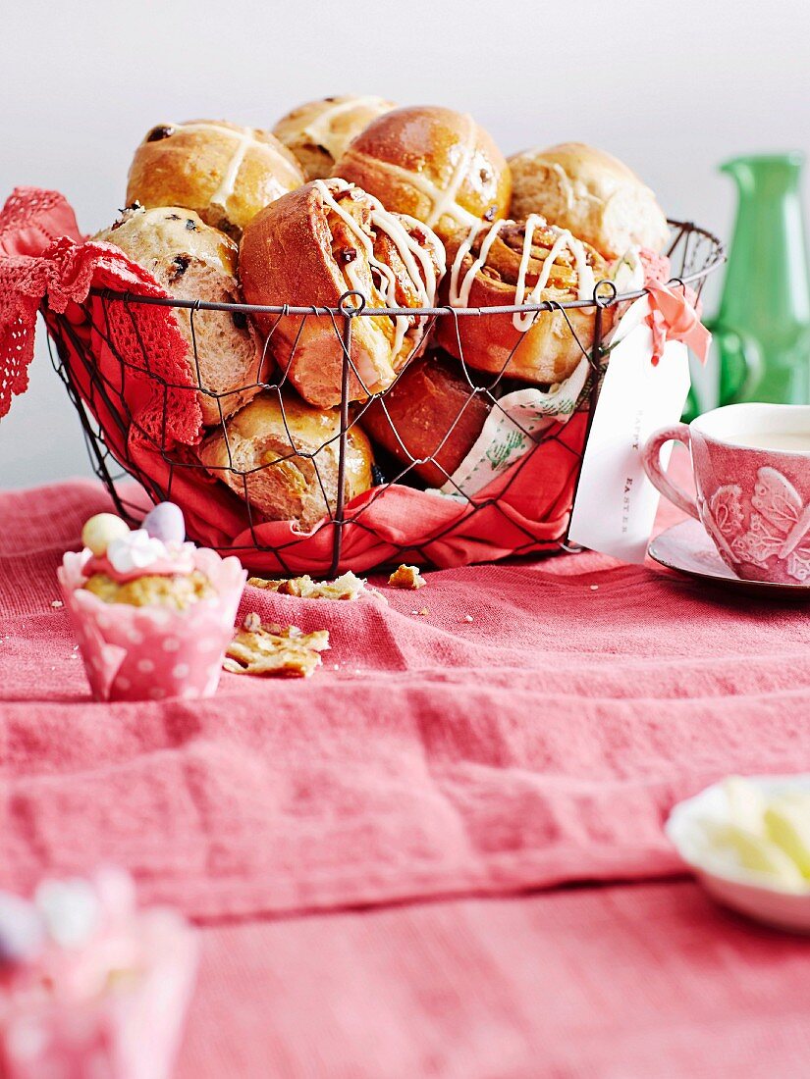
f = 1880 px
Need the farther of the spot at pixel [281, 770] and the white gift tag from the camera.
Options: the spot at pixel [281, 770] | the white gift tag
the white gift tag
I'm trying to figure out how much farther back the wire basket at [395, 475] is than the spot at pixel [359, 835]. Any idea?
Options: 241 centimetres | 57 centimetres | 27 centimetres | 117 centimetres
27 centimetres
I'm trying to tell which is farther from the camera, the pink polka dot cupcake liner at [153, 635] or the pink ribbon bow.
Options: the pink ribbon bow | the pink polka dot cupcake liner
the pink ribbon bow
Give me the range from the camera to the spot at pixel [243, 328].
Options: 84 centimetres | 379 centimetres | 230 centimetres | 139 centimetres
84 centimetres
